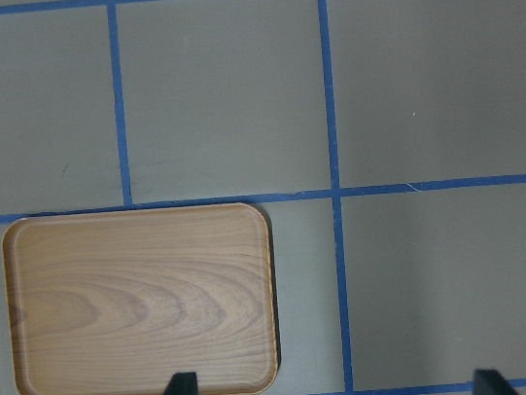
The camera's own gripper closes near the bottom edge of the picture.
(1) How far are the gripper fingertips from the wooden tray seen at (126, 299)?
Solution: 430 mm
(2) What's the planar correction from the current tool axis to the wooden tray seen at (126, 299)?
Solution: left by 216 mm, down by 77 mm
